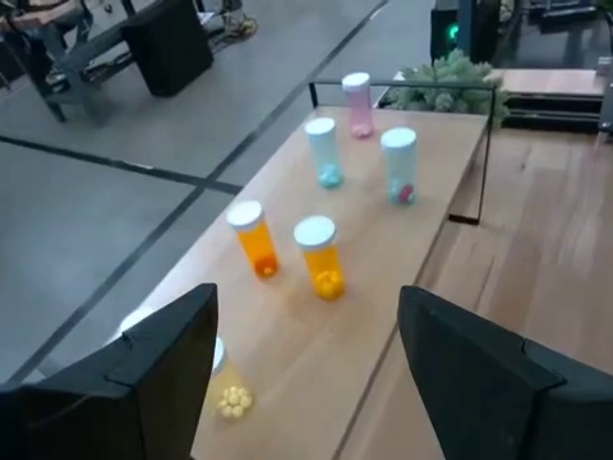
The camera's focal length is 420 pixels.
Prompt: Quick check: is the pink bottle more than 100 mm away from the fingertips on the gripper, as the crow flies? Reply YES or NO.
Response: YES

Prompt: Which is it for the pink bottle to reach the white cap at x=314, y=231: farther from the camera, or closer to it?
Response: closer

Prompt: is the white cap at x=314, y=231 down or up from the pink bottle in the photo? one word answer
Response: down

